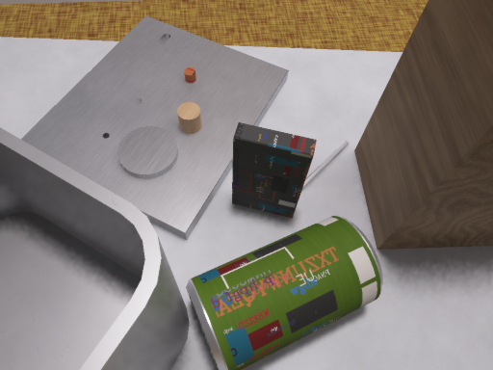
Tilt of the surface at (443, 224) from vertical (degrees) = 0
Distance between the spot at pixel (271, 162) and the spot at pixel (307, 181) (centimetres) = 8.8
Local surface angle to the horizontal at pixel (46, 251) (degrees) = 0
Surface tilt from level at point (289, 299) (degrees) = 21
